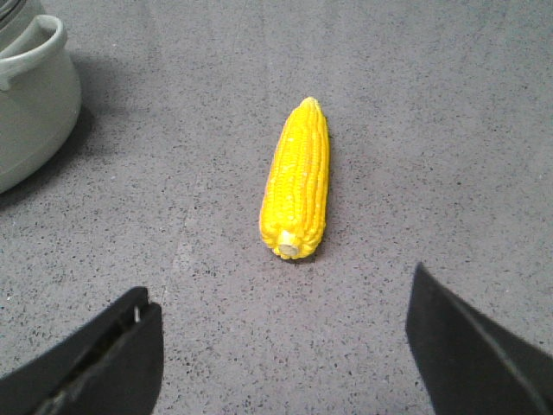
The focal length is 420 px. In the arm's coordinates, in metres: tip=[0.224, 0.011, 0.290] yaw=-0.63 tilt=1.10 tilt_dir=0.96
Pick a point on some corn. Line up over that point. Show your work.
Corn: at (292, 224)
Going straight down, the gripper lands: below the image
Gap right in the image ≈ 0.003 m
Gap up in the image ≈ 0.136 m
Image right, in the arm's axes = (cos(yaw), sin(yaw)) = (cos(-0.63), sin(-0.63)) = (0.808, -0.589)
Image up, in the arm's axes = (-sin(yaw), cos(yaw)) = (0.589, 0.808)
Move = gap right × image right + gap up × image up = 0.003 × (0.808, -0.589) + 0.136 × (0.589, 0.808) = (0.083, 0.108) m
Goal = tip + move = (0.224, 0.011) + (0.083, 0.108) = (0.307, 0.119) m
Length of the move = √(0.083² + 0.108²) = 0.136 m
Lined up before moving (within 0.02 m)? 0.136 ≥ 0.02, so no
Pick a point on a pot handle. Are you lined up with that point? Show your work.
Pot handle: at (43, 38)
Going straight down, the gripper lands: below the image
Gap right in the image ≈ -0.194 m
Gap up in the image ≈ 0.279 m
Image right, in the arm's axes = (cos(yaw), sin(yaw)) = (cos(-0.63), sin(-0.63)) = (0.808, -0.589)
Image up, in the arm's axes = (-sin(yaw), cos(yaw)) = (0.589, 0.808)
Move = gap right × image right + gap up × image up = -0.194 × (0.808, -0.589) + 0.279 × (0.589, 0.808) = (0.008, 0.340) m
Goal = tip + move = (0.224, 0.011) + (0.008, 0.340) = (0.232, 0.351) m
Length of the move = √(0.008² + 0.340²) = 0.340 m
Lined up (within 0.02 m)? 0.340 ≥ 0.02, so no
